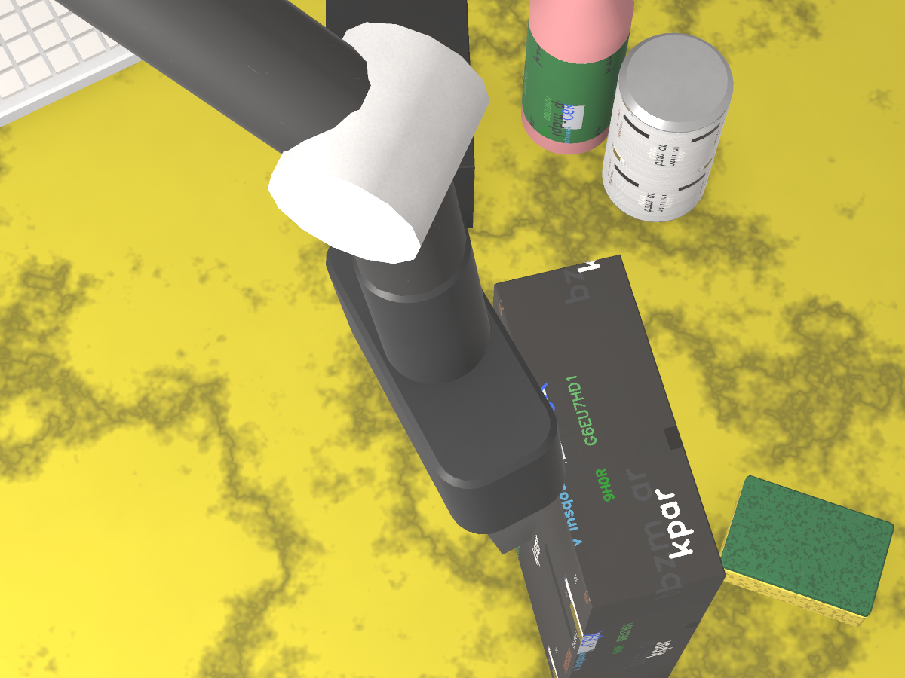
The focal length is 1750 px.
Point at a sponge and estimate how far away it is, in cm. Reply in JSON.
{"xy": [805, 551], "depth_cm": 98.6}
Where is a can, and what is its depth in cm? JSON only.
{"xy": [665, 126], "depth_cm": 98.9}
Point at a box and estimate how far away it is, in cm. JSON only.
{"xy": [622, 488], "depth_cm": 79.8}
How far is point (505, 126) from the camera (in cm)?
112.6
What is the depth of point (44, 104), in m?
1.126
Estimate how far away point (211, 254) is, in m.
1.089
